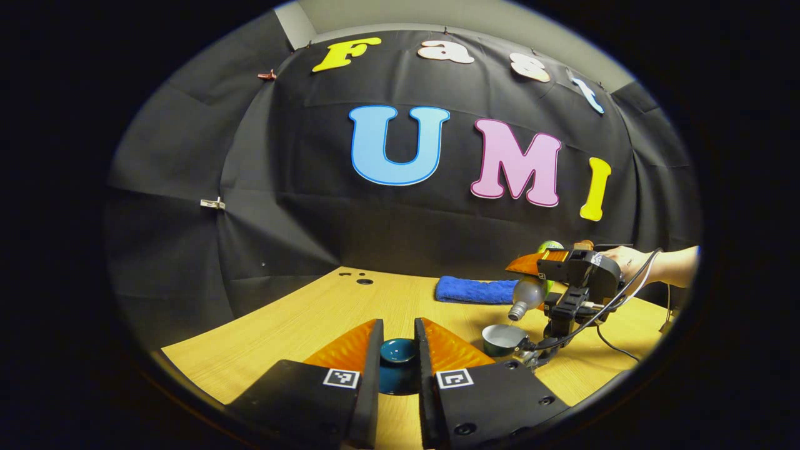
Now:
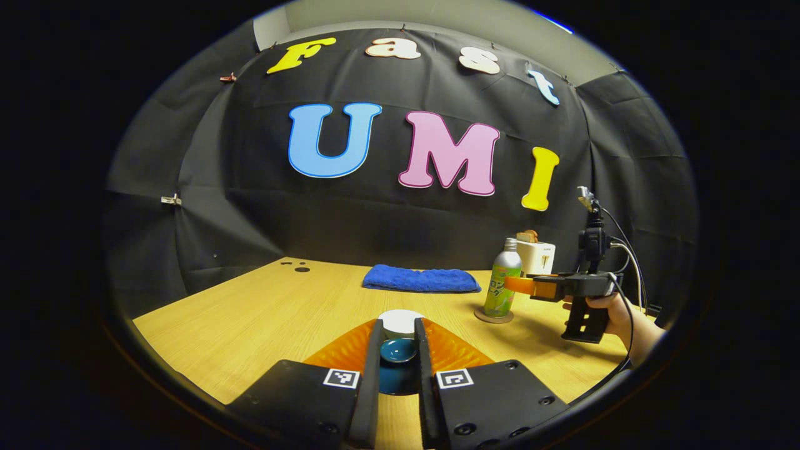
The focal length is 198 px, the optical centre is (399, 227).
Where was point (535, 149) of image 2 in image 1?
[591, 159]
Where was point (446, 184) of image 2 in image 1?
[516, 194]
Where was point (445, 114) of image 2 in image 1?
[511, 122]
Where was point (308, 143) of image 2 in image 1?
[374, 147]
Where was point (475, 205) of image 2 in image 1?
[540, 216]
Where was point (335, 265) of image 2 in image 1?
[398, 276]
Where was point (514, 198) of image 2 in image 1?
[574, 209]
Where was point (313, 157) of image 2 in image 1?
[380, 163]
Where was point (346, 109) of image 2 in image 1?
[413, 112]
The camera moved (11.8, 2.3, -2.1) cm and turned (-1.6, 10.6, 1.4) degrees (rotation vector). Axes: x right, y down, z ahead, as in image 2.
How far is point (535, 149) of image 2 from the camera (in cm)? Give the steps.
Match in image 1: (591, 159)
Lens distortion: too large to triangulate
Estimated depth: about 67.7 cm
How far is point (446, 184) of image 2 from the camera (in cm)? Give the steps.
Match in image 1: (516, 194)
Lens distortion: too large to triangulate
Estimated depth: about 68.2 cm
